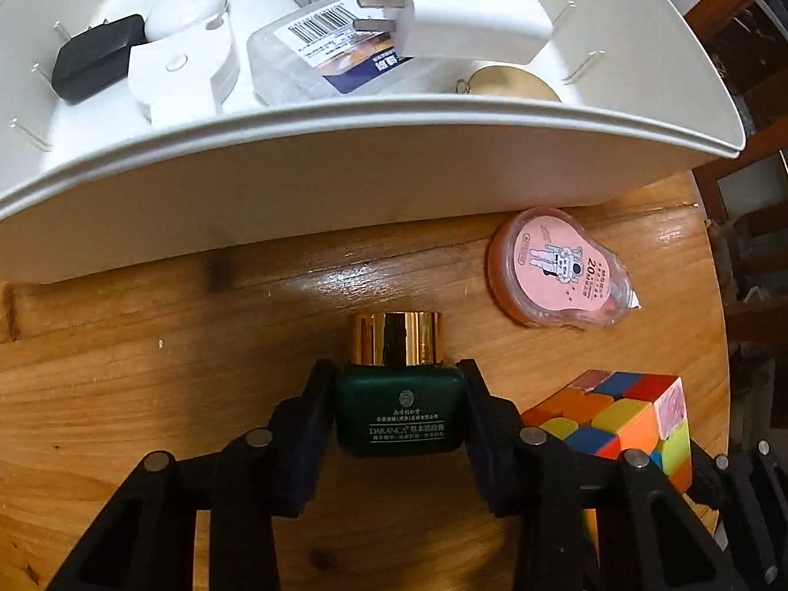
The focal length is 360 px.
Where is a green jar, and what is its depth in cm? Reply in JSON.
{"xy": [400, 402], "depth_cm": 8.9}
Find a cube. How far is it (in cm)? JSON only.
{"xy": [631, 420], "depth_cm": 8.5}
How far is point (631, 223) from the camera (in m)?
0.155
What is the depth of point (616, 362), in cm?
14.3
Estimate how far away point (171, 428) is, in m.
0.110
